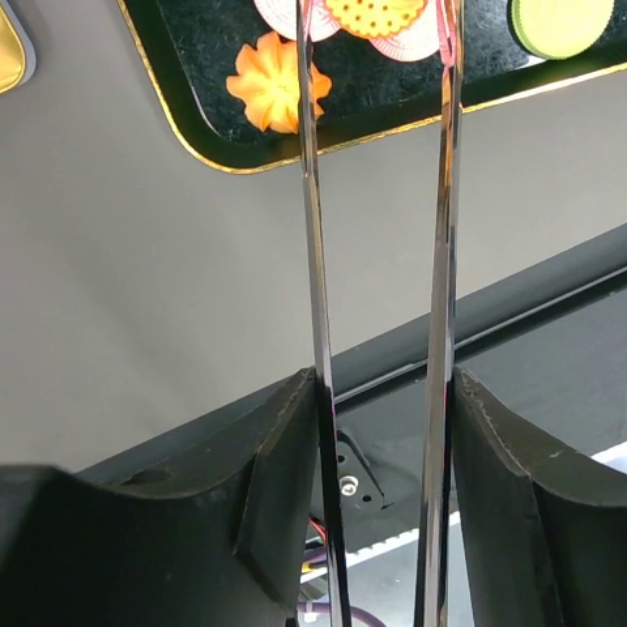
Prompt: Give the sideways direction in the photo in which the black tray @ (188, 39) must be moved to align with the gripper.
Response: Right.

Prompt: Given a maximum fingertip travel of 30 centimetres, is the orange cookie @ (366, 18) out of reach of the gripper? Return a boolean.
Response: False

